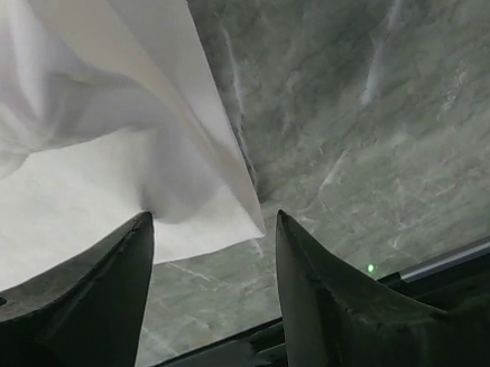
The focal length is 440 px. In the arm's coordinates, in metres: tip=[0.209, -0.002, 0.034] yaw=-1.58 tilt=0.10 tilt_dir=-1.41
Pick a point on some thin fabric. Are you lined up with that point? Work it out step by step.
Thin fabric: at (42, 106)
Where the gripper would land: (210, 189)
Error right in the image ≈ -0.039 m
Error up in the image ≈ 0.053 m
Image right, in the arm's axes = (cos(yaw), sin(yaw)) = (cos(-1.58), sin(-1.58)) = (-0.009, -1.000)
Image up, in the arm's axes = (-sin(yaw), cos(yaw)) = (1.000, -0.009)
Move = error right × image right + error up × image up = -0.039 × (-0.009, -1.000) + 0.053 × (1.000, -0.009) = (0.053, 0.039) m
Target = tip + move = (0.209, -0.002) + (0.053, 0.039) = (0.262, 0.037) m
Length of the move = √(0.053² + 0.039²) = 0.066 m
Lined up (within 0.02 m)? 0.066 ≥ 0.02, so no
